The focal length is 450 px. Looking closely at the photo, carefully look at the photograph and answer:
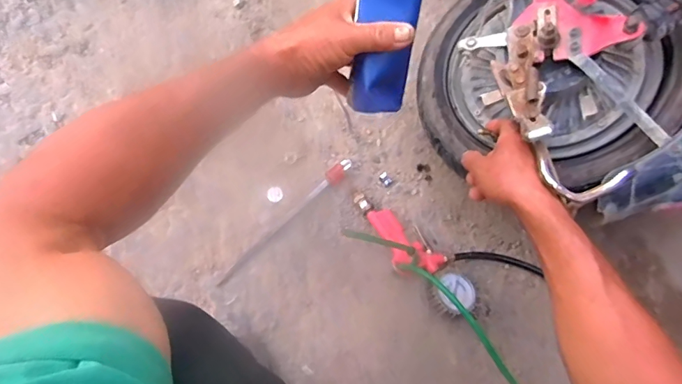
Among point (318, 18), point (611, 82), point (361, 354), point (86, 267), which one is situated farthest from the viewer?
point (361, 354)

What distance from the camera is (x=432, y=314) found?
2.203 feet

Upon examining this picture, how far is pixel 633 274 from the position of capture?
28.88 inches

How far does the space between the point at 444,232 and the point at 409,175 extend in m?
0.108

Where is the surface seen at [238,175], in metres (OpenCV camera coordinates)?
(-0.164, -0.026, 0.721)

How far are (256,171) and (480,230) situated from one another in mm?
371

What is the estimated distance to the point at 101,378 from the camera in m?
0.183

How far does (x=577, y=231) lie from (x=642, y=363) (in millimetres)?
128

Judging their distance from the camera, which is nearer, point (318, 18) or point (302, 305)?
point (318, 18)

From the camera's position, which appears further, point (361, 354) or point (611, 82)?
point (361, 354)

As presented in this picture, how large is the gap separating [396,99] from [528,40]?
238mm

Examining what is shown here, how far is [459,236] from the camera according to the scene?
0.723m

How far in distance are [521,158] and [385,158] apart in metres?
0.267

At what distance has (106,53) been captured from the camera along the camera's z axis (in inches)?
30.99

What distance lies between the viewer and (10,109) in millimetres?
745

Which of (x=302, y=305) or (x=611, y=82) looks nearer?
(x=611, y=82)

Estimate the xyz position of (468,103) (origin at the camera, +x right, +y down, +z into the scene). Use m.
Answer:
(0.186, -0.129, 0.664)

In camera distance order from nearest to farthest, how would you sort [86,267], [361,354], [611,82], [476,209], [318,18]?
[86,267] → [318,18] → [611,82] → [361,354] → [476,209]

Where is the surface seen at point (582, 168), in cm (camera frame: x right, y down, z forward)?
(30.5, -2.9, 57.2)

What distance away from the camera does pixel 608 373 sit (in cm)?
40.9

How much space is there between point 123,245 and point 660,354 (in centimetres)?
68.4

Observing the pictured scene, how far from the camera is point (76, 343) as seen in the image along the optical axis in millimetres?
192

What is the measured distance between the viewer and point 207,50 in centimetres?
78.1
